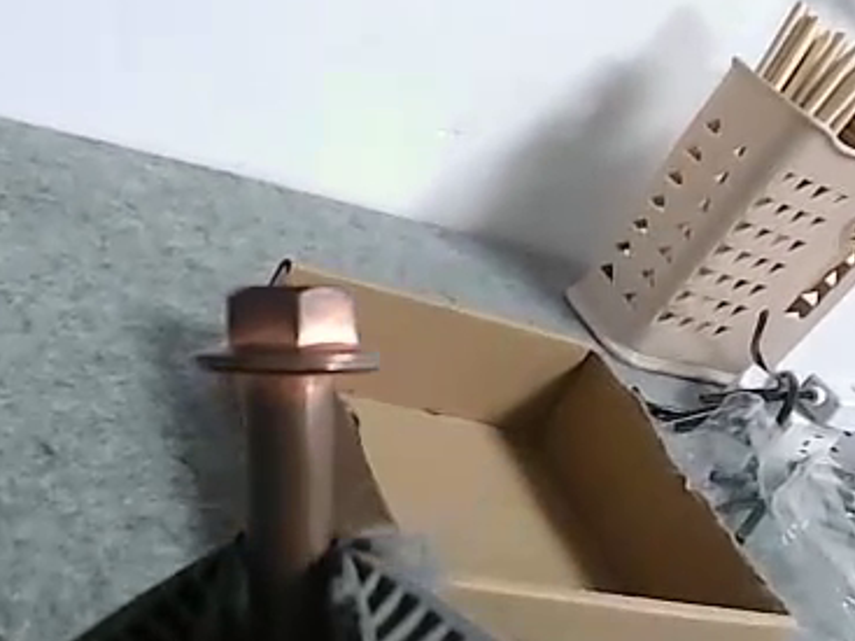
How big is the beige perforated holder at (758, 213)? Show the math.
Physical size ≈ 15.4 cm
Edges: (664, 369), (835, 133)
Apparent size = √((835 − 664)² + (369 − 133)²) = 291 px
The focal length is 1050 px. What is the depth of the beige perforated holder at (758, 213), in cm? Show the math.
Depth = focal length × physical size ÷ apparent size = 1050 × 15.4 ÷ 291 = 55.6 cm
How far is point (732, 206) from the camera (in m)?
0.543
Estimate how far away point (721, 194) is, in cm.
54.9
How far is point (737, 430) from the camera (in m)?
0.527
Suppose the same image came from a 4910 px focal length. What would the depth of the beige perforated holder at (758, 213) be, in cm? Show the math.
Depth = focal length × physical size ÷ apparent size = 4910 × 15.4 ÷ 291 = 259.8 cm
